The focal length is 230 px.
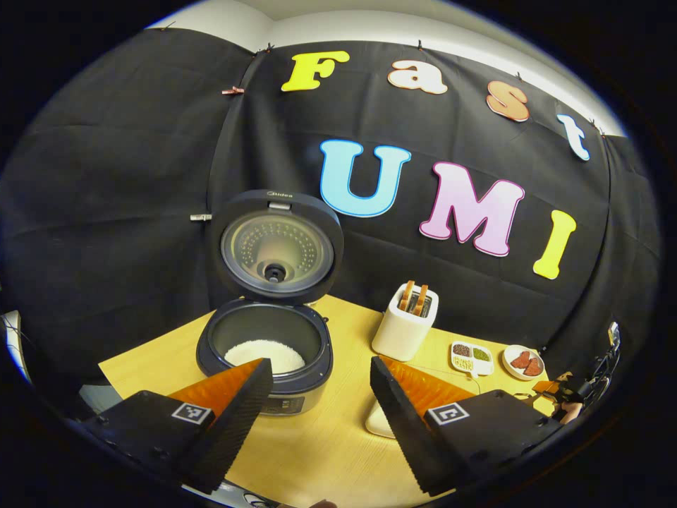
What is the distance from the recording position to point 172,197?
0.699 metres

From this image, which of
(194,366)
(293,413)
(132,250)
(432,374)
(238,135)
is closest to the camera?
(293,413)

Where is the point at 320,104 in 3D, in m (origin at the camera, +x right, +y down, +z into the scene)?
(-0.057, -0.679, 0.716)

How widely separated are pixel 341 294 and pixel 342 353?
13.95 inches

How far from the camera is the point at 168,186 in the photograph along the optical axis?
66.7cm

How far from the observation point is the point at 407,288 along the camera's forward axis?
0.550 m

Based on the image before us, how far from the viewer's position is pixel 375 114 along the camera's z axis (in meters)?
0.672

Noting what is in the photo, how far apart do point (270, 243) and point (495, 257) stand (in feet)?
2.414

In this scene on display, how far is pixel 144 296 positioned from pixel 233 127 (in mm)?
925

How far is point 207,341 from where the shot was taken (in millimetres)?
300

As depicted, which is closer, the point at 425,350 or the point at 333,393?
the point at 333,393

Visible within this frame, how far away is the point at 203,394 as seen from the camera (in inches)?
3.06

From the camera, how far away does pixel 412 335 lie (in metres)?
0.491

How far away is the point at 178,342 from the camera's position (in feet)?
1.351

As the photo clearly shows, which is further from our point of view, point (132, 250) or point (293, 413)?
point (132, 250)

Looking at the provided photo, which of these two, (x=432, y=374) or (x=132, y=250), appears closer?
(x=432, y=374)

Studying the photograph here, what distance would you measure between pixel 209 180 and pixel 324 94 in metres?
0.651

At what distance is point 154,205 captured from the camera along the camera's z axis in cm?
63.3

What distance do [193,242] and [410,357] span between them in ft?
3.197

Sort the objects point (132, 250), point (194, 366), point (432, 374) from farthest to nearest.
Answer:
point (132, 250) > point (432, 374) > point (194, 366)

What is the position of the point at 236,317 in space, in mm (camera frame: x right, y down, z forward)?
(-200, 144, 397)

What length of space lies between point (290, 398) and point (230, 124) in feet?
3.673

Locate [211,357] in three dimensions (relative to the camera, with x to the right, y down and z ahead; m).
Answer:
(-0.195, 0.184, 0.277)
